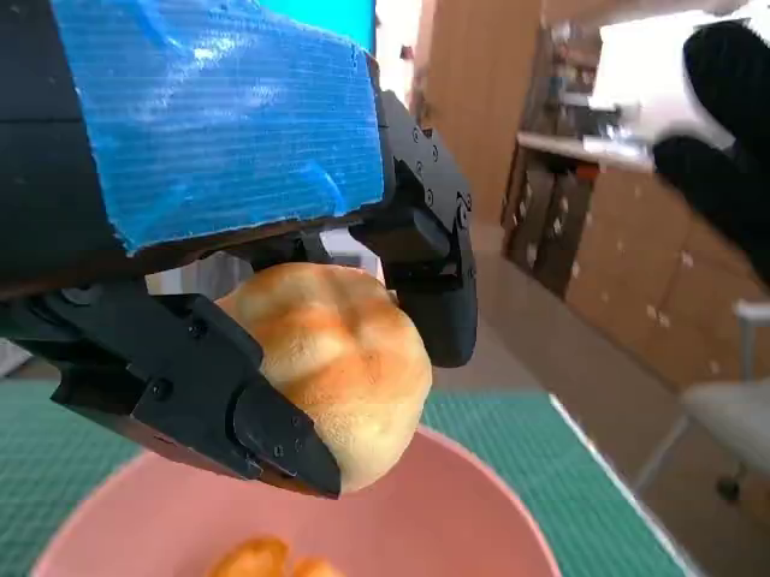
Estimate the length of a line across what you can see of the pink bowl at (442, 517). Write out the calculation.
True size: about 18.9 cm
Edges: (83, 502), (520, 502)
Size in the image = 520 - 83 = 437 px
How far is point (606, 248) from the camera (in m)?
2.33
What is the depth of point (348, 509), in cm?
26.5
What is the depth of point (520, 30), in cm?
345.6
